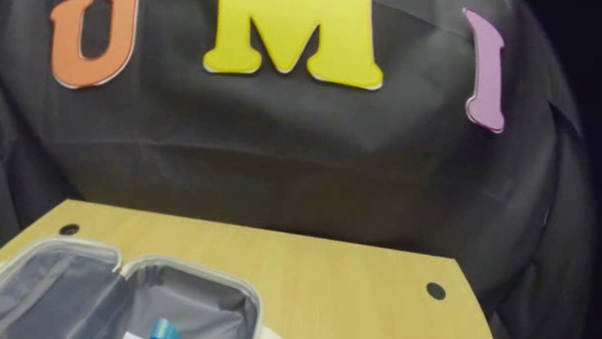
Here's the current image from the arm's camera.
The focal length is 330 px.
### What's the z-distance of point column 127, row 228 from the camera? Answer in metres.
The depth is 0.675 metres.

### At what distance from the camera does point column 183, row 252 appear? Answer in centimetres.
About 62.4 centimetres from the camera.

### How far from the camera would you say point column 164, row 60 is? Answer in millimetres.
659 millimetres from the camera.

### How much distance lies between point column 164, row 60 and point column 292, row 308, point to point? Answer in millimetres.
Looks like 638 millimetres.

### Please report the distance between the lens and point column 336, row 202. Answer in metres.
Close to 0.770 metres.

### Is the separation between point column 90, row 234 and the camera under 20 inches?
No

